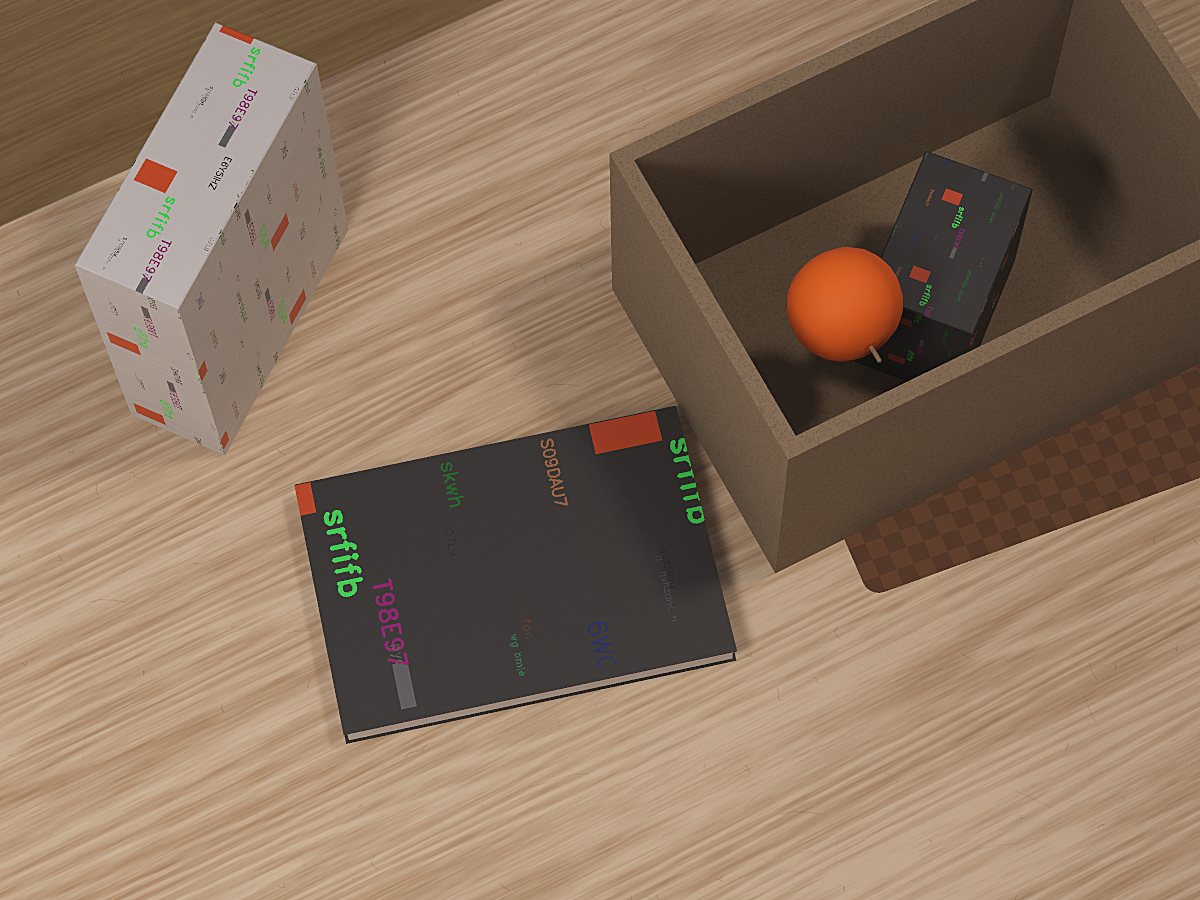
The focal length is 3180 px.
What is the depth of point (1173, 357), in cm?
180.2
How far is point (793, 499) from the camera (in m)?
1.693
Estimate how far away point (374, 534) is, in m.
1.784
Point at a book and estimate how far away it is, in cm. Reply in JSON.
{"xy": [513, 574], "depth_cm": 177.4}
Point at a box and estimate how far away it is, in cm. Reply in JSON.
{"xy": [217, 238], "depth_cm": 165.2}
